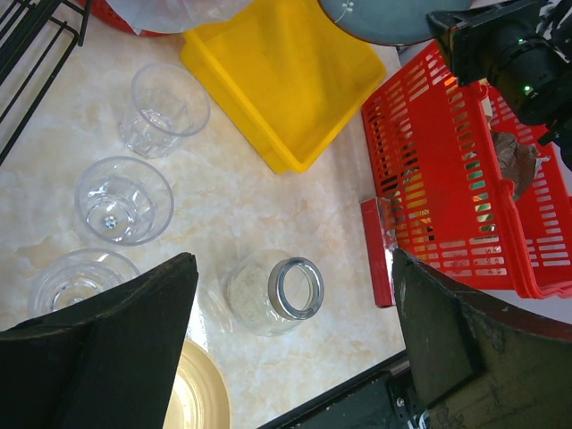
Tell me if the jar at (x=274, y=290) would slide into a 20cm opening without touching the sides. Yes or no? yes
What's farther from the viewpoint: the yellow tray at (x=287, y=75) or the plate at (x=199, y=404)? yellow tray
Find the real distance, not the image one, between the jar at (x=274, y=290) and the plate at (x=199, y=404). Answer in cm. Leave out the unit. 15.6
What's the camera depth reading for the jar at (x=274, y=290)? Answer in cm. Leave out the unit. 36.7
